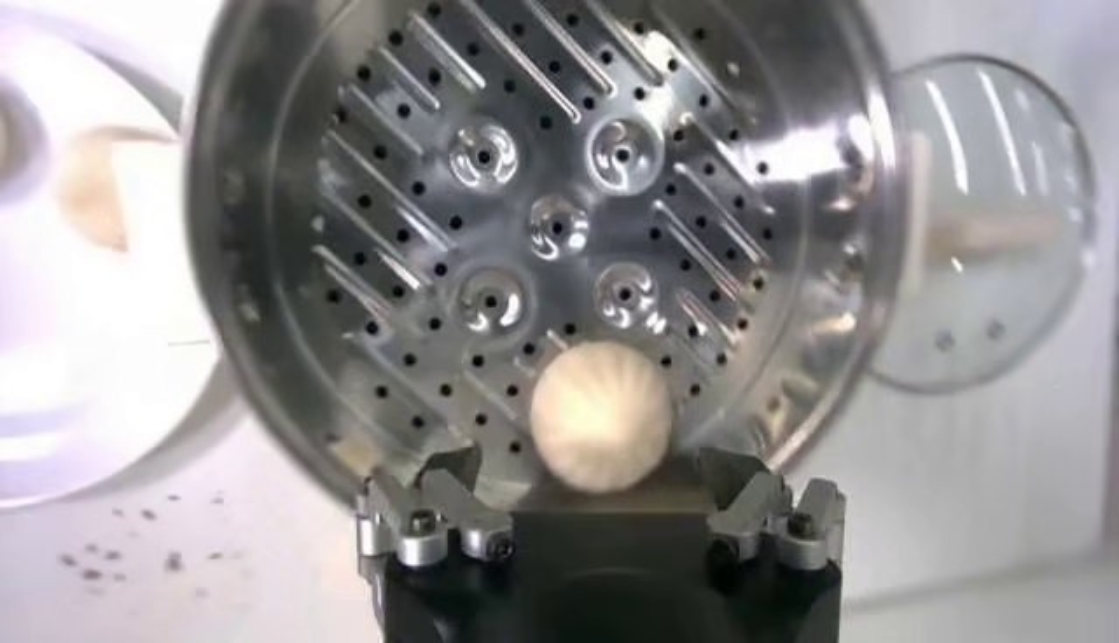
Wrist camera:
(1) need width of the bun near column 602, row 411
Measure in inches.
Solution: 2.9 in
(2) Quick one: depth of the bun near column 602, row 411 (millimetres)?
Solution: 274 mm
